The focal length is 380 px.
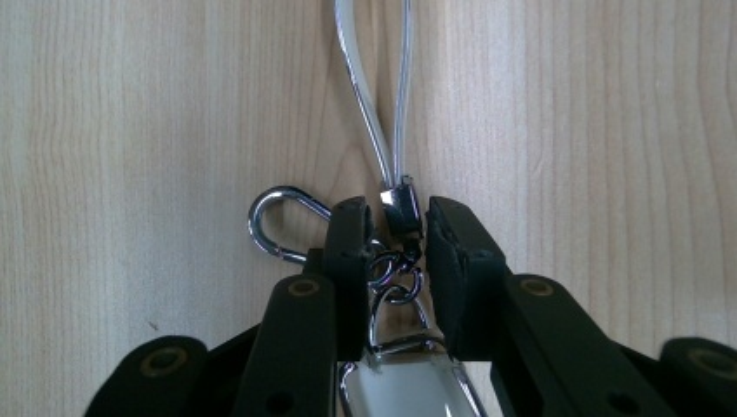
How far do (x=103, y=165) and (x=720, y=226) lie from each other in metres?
0.196

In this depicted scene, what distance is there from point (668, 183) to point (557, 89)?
1.81 inches

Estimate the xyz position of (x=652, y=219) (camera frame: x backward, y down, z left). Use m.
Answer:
(-0.118, 0.004, -0.090)

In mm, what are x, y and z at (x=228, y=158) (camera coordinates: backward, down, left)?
(-119, -15, 44)

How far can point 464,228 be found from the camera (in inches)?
3.21

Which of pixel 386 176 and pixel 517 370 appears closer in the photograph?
pixel 517 370

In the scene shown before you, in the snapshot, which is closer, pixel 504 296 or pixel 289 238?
pixel 504 296

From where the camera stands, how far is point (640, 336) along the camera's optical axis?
0.389 feet

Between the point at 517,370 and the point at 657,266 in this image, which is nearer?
the point at 517,370

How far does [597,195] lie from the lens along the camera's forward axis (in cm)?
11.8

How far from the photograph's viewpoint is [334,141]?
11.8cm

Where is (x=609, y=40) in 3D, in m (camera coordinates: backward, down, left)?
(-0.117, -0.052, -0.075)

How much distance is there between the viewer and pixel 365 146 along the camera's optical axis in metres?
0.118

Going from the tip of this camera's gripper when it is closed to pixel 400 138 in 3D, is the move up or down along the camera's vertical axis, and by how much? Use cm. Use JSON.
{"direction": "up", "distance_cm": 2.8}

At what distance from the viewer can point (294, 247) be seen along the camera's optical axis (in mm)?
119

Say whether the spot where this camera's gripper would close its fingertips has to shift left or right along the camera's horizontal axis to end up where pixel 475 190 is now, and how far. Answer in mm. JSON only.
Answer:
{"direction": "right", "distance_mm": 25}

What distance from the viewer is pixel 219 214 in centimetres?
11.9

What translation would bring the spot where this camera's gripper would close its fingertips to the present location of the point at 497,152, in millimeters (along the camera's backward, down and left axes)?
(-5, -24, -32)

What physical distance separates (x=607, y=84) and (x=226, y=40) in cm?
12.0

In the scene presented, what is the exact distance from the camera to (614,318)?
0.389 ft

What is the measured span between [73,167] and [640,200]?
0.180 meters

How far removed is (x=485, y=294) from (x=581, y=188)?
0.067 meters

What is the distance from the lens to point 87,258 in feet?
0.393

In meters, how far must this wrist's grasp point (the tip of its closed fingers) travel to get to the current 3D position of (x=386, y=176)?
0.017
